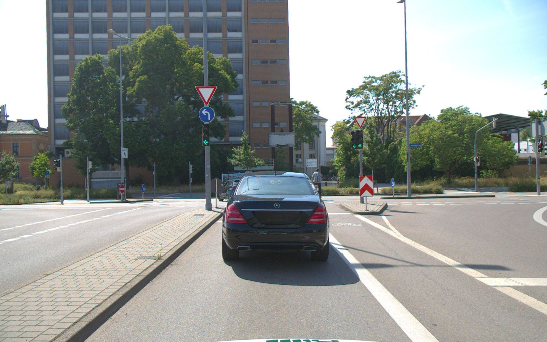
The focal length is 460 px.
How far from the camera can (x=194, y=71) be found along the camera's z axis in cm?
5620

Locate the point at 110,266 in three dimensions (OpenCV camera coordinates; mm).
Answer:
(-2486, 1392, 6848)

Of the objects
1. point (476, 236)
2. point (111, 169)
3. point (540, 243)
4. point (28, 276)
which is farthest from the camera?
point (111, 169)

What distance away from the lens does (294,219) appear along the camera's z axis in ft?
23.2

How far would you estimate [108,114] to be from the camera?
5335cm

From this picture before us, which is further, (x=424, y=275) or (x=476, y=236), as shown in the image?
(x=476, y=236)

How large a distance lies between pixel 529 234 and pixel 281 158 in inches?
2249

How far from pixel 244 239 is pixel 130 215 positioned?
40.1ft

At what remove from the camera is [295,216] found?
7.09 meters

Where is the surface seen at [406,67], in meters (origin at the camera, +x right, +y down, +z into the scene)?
(8.24, -6.13, 29.54)

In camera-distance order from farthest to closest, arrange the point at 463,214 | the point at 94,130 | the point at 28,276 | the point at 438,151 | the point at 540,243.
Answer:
1. the point at 94,130
2. the point at 438,151
3. the point at 463,214
4. the point at 540,243
5. the point at 28,276

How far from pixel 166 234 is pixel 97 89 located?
48.6 meters

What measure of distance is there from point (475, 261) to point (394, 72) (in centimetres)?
6858

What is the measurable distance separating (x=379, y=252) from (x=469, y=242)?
2.69 meters

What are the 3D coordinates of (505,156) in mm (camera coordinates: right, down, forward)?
(23733, -1228, 48054)

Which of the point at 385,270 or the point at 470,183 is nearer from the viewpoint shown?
the point at 385,270

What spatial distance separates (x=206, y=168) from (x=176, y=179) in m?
4.78

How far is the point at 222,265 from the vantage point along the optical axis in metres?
7.30

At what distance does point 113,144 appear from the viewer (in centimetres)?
5230

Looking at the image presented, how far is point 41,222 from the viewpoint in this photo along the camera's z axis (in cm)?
1645

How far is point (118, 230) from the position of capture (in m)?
12.6

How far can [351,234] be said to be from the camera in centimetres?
1150

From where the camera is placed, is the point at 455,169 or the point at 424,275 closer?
the point at 424,275
